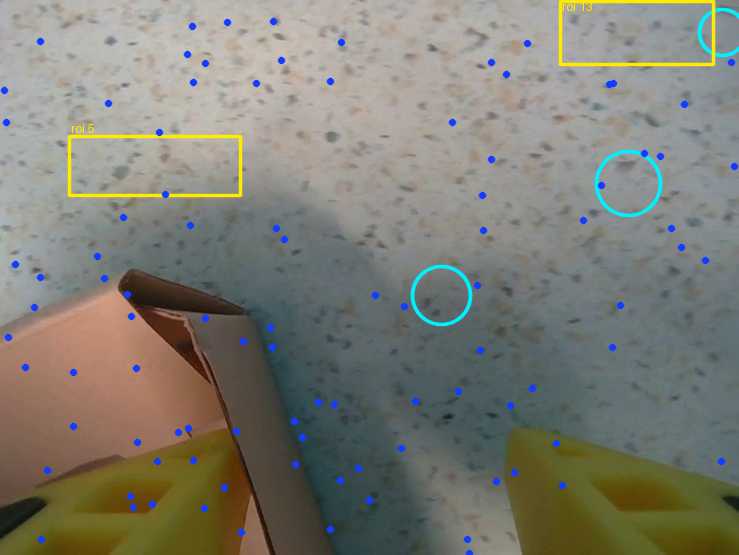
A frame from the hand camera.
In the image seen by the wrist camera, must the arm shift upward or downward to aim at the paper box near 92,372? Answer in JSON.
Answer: {"result": "up"}
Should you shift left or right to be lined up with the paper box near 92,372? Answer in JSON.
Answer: {"result": "left"}
